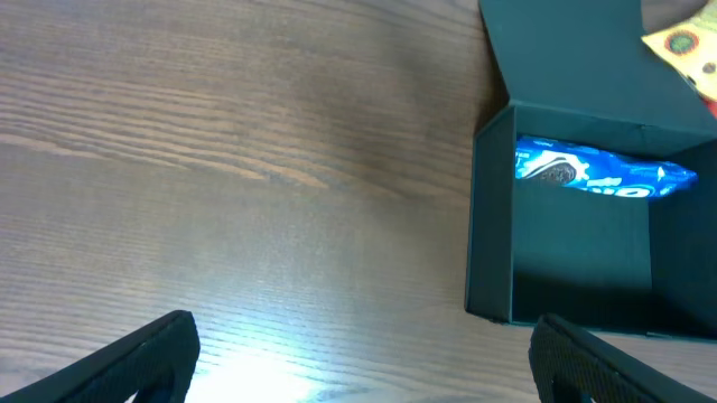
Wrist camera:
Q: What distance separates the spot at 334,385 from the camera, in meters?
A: I'd say 0.330 meters.
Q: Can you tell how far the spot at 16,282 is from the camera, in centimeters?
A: The camera is 32.1 centimeters from the spot at 16,282.
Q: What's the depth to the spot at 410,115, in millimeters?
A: Roughly 381 millimeters from the viewpoint.
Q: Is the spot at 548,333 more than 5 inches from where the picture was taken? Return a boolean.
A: false
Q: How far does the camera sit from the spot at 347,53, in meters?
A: 0.386 meters.
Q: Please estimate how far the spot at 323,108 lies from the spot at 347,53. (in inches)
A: Approximately 2.7 inches.
